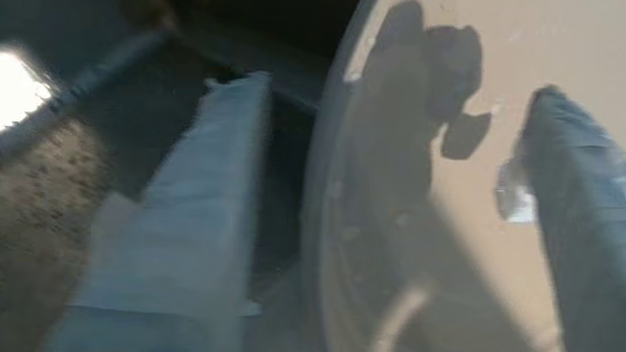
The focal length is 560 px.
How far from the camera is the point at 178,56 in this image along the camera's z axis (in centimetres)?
30.5

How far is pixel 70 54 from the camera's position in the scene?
11.75 inches

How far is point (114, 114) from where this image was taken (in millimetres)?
299

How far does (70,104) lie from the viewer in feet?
0.99
